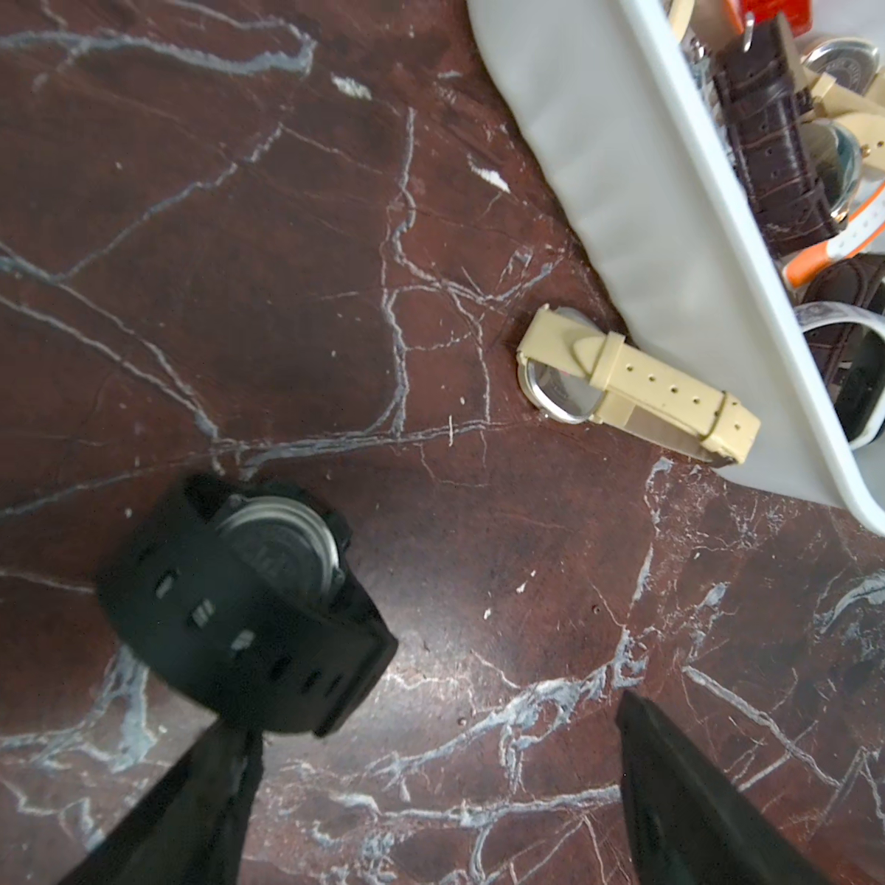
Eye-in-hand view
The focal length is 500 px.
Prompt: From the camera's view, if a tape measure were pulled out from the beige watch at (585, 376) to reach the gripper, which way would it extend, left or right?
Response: Left.

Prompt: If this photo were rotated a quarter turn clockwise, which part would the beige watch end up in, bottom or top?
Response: Bottom.

